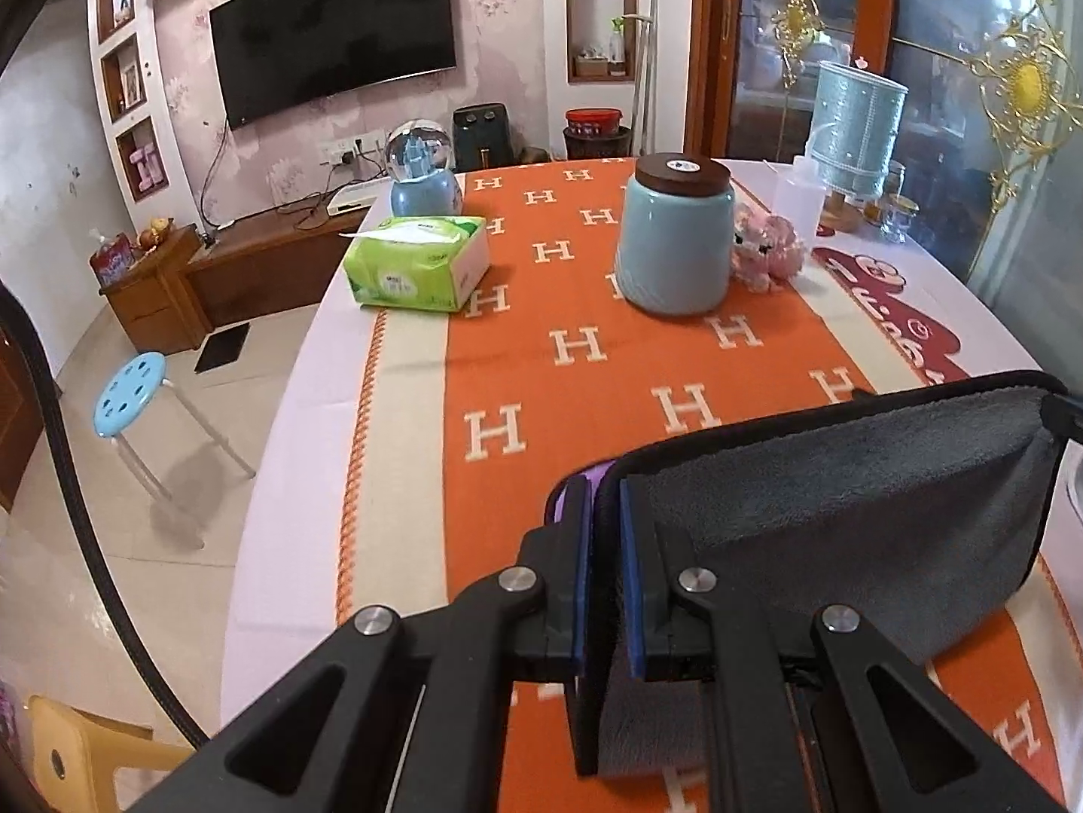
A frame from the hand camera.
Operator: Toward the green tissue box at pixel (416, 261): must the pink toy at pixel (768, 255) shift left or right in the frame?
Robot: left
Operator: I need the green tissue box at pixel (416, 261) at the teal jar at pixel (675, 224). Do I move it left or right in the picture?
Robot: right
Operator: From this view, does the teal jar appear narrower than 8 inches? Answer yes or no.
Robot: yes
